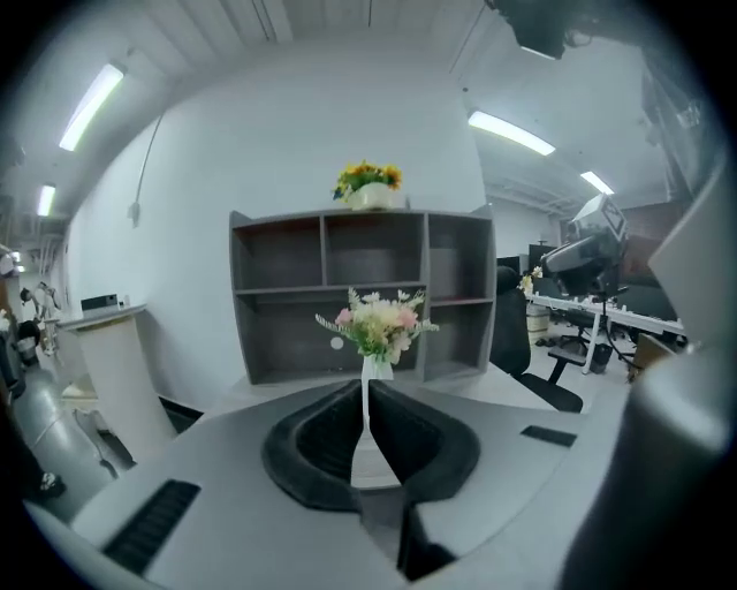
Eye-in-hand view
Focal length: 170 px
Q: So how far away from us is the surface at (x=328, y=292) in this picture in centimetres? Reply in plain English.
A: Maybe 60.7 centimeters.
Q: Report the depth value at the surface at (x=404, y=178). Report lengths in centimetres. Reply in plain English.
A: 58.3 centimeters or so.
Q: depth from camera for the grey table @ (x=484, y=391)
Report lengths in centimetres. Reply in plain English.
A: The depth is 45.4 centimeters.
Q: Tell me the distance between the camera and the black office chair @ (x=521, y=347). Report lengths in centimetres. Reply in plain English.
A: The depth is 86.3 centimeters.
